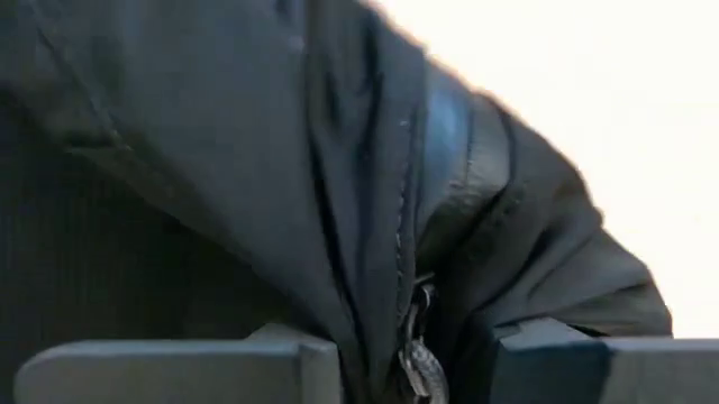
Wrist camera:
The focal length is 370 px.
[request] How far apart are the spot at (637, 57) and the spot at (579, 40) in real space, point to point?
[reply] 3.1 centimeters.
[request] What distance separates the spot at (661, 180) from the camera?
[reply] 19.5 centimeters.
[request] How far is the spot at (637, 57) from where the picture was taken?
[reply] 19.0 centimeters.
[request] Where along the depth axis is the spot at (451, 329), counting from the camera?
[reply] 7.8 centimeters.
[request] Need depth of the spot at (635, 64) from the camera.
[reply] 19.0 centimeters.
